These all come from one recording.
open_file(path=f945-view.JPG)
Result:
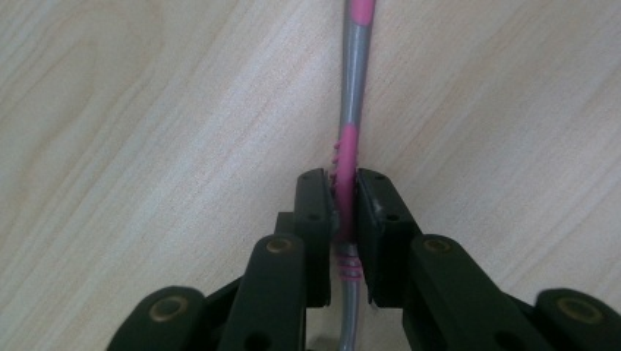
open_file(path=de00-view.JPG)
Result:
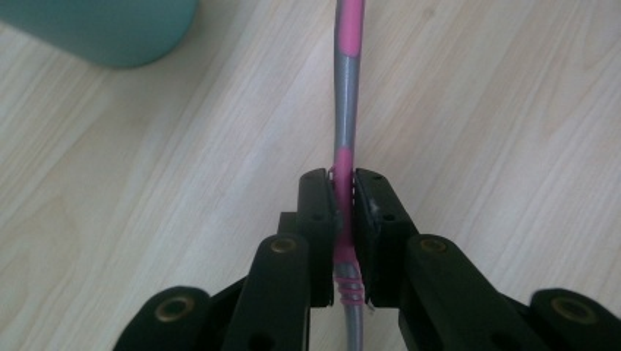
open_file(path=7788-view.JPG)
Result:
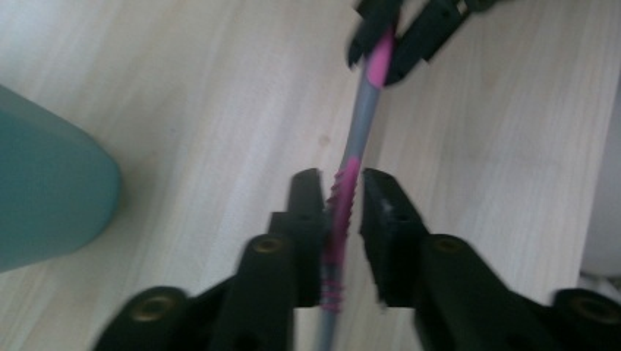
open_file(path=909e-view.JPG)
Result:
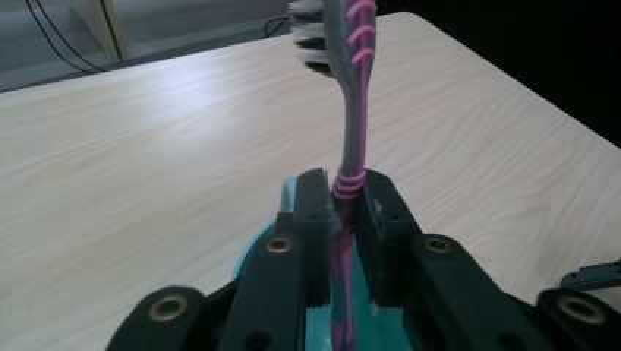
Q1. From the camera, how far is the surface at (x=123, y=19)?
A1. 1508 millimeters

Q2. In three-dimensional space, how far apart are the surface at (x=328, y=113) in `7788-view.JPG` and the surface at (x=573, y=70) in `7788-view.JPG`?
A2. 147 millimeters

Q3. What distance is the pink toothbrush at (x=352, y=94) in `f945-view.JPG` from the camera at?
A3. 106 millimeters

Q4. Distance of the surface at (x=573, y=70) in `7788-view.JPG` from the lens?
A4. 186 millimeters

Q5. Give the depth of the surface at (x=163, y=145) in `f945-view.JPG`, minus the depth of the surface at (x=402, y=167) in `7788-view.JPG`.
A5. -65 millimeters

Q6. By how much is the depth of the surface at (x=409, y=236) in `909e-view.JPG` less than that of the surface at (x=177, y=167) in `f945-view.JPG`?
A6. 35 millimeters

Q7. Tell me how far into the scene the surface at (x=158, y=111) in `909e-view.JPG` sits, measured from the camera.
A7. 300 millimeters

